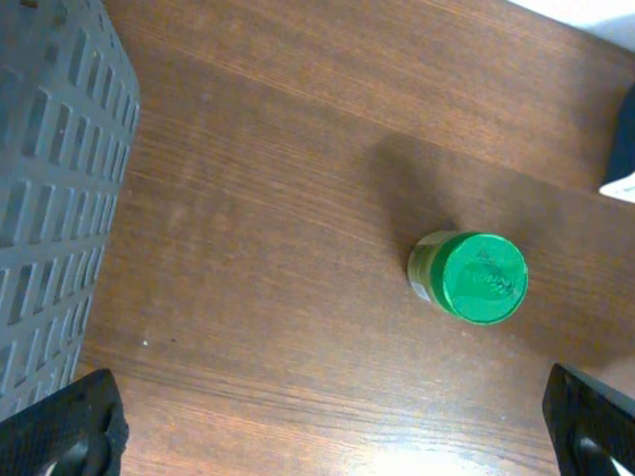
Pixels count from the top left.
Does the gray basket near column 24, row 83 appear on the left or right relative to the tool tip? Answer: left
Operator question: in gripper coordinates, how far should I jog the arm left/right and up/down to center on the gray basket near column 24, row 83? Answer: left: 11.4 centimetres and up: 5.5 centimetres
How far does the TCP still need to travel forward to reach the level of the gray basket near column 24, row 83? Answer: 9.5 centimetres
